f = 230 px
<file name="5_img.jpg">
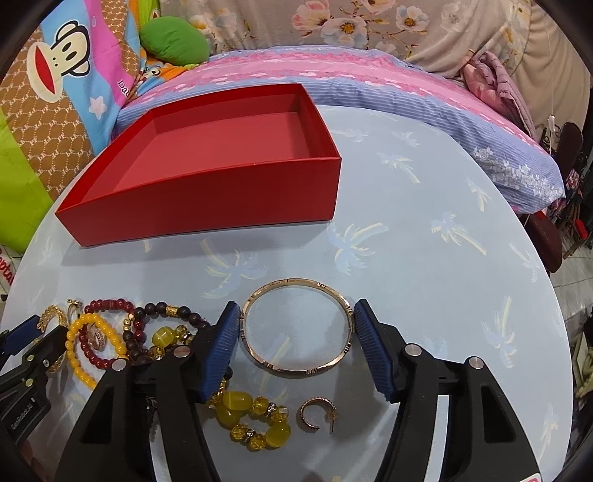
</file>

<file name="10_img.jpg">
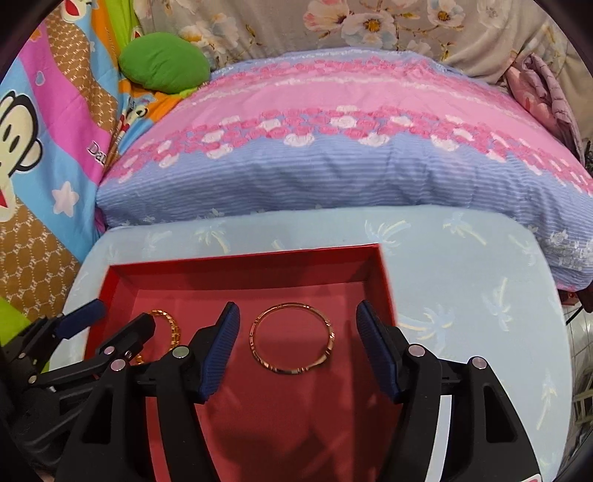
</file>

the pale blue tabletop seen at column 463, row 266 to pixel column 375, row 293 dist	10.1 centimeters
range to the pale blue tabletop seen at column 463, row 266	17.0 centimeters
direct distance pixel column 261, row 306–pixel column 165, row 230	17.2 centimeters
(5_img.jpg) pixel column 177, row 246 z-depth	15.2 centimeters
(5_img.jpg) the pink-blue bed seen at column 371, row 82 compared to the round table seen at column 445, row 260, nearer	the round table
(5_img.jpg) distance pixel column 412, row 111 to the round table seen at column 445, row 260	35.1 centimeters
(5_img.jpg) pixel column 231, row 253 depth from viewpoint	14.8 centimeters
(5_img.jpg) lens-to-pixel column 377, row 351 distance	7.8 centimeters
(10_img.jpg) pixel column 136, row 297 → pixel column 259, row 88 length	50.5 centimeters
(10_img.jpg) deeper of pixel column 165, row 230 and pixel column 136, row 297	pixel column 165, row 230
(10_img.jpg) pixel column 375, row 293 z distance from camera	15.0 centimeters
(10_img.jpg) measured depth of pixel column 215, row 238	23.4 centimeters
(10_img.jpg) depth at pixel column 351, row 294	17.4 centimeters
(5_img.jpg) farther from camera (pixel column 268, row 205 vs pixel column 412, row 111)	pixel column 412, row 111
